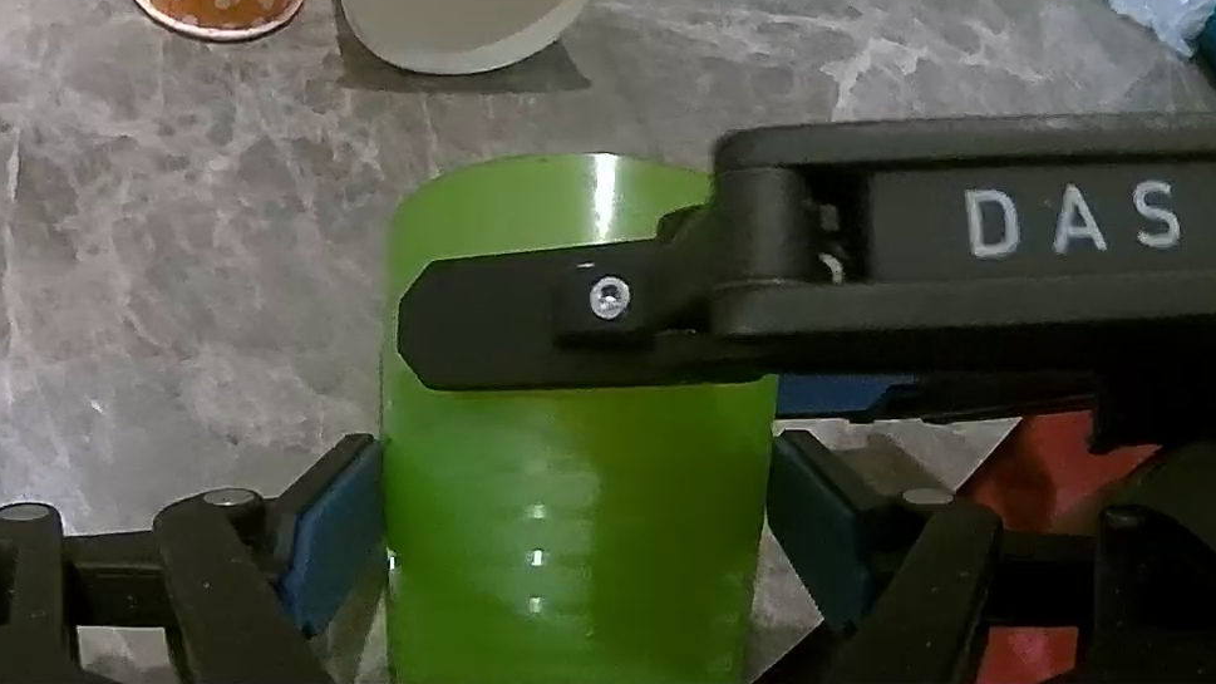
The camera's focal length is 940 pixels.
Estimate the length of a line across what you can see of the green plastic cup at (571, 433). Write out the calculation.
True span ≈ 5.7 cm
Edge pixels: (383, 433), (771, 433)
Apparent span = 771 - 383 = 388 px
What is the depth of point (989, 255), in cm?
7.2
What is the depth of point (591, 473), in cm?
12.2
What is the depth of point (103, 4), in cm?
20.8
